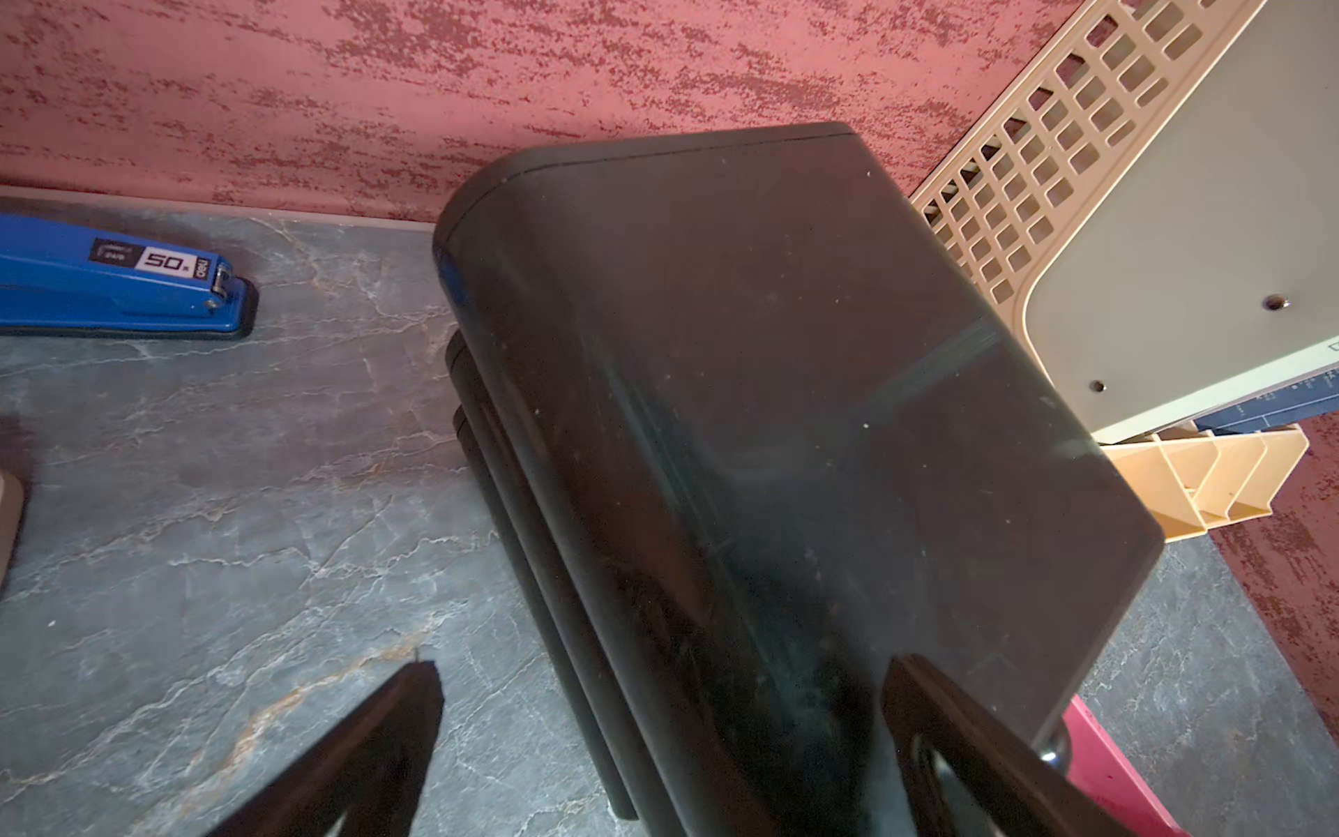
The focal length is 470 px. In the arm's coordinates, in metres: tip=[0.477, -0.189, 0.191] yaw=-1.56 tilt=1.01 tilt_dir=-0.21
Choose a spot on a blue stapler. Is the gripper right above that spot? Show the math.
Blue stapler: at (132, 303)
Going straight down, the gripper lands at: (649, 681)
Offset right in the picture ≈ -0.229 m
Offset up in the picture ≈ 0.158 m
Picture right, in the arm's axes = (cos(yaw), sin(yaw)) = (cos(-1.56), sin(-1.56)) = (0.011, -1.000)
Picture up, in the arm's axes = (-sin(yaw), cos(yaw)) = (1.000, 0.011)
Move = offset right × picture right + offset up × picture up = -0.229 × (0.011, -1.000) + 0.158 × (1.000, 0.011) = (0.155, 0.231) m
New position = tip + move = (0.477, -0.189) + (0.155, 0.231) = (0.632, 0.042) m
Length of the move = √(0.155² + 0.231²) = 0.278 m
Lined up (within 0.02 m)? 0.278 ≥ 0.02, so no
